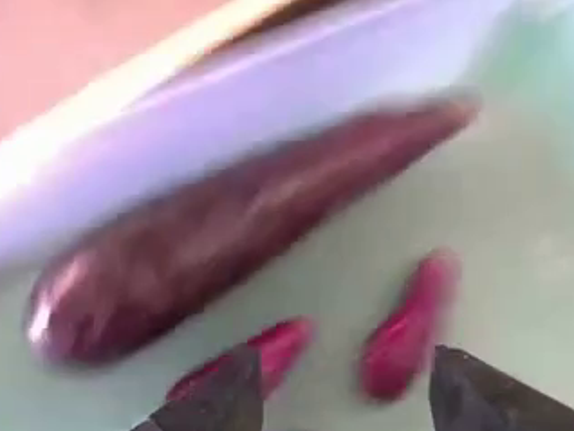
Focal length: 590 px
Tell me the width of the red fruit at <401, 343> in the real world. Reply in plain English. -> A gripper closing on the red fruit at <401, 343> needs an opening of about 1.8 cm.
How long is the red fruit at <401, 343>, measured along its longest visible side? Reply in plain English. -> The overall length of the red fruit at <401, 343> works out to 6.0 cm.
